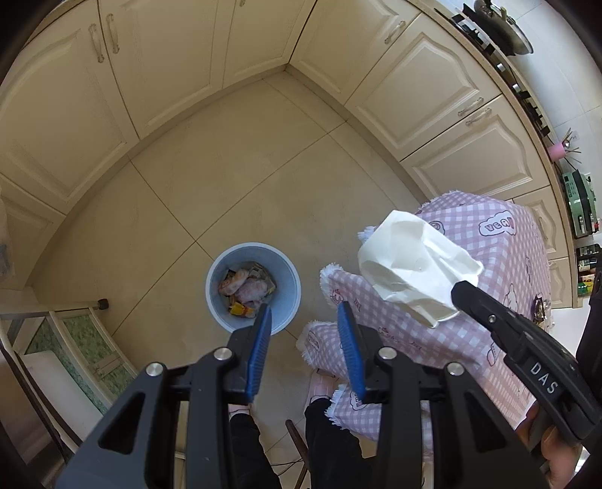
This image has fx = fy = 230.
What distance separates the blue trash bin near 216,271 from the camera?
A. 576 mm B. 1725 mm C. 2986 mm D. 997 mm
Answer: A. 576 mm
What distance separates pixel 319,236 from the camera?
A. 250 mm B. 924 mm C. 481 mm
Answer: B. 924 mm
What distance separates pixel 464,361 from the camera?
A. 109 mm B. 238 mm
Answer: B. 238 mm
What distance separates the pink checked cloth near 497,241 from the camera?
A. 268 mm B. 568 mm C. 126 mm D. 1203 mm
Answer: A. 268 mm
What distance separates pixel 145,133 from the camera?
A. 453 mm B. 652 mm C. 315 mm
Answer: B. 652 mm
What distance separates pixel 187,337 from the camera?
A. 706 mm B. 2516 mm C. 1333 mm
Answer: A. 706 mm
